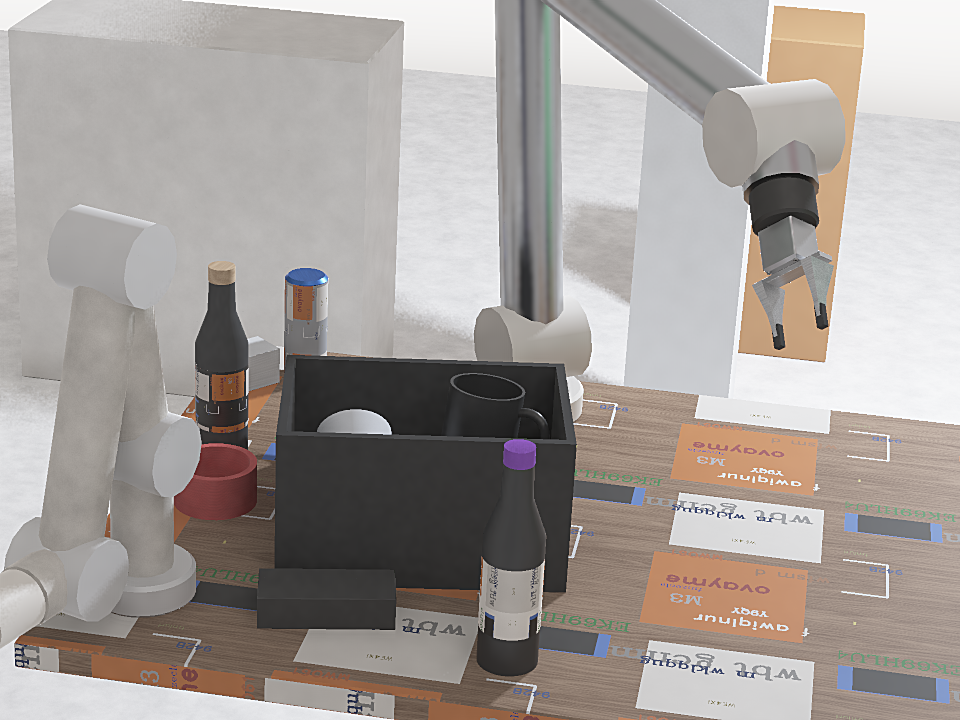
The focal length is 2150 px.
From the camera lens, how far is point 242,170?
4277 mm

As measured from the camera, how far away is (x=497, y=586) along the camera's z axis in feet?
6.641

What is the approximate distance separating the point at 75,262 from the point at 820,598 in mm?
841

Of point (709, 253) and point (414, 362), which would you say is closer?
point (414, 362)

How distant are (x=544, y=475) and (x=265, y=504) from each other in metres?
0.365

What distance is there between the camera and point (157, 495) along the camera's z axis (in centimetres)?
210.1

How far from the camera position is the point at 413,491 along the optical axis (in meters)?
2.161

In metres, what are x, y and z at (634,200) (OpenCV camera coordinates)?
(0.416, -0.430, 5.782)

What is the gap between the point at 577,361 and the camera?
2.566 m

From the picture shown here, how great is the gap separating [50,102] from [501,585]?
8.339 ft

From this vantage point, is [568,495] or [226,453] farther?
[226,453]

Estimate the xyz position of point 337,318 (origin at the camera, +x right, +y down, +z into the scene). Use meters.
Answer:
(-0.290, -0.084, 4.367)

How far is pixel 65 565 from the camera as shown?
2.020 m

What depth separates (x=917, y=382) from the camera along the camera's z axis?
475.1 centimetres

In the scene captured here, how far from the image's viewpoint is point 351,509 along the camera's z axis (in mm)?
2167

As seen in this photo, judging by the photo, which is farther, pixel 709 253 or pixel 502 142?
pixel 709 253

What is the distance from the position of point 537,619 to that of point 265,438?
1.883ft
